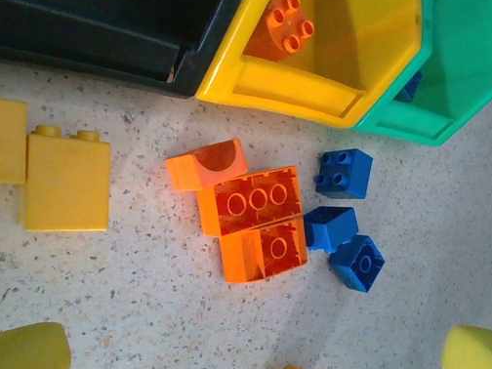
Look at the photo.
Sideways and up-down adjustment to point the claw at the yellow cube seen at (65, 197) (inches)? -> 3.1 inches left, 0.2 inches up
How far forward until the jaws are level with the yellow cube seen at (65, 197) (inches)? -> 2.8 inches
Can you tell how far the yellow bin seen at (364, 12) is from the camera (inches)? -> 9.4 inches
If you want to line up with the blue brick seen at (356, 263), is it a left or a right move? -> right
how far up or down should you move the gripper, in its own frame, to line up on the yellow bin (inches)? -> 2.9 inches up
If the end effector travels 2.9 inches straight along where it's pointed, does it stop short of the blue brick seen at (356, 263)? -> yes
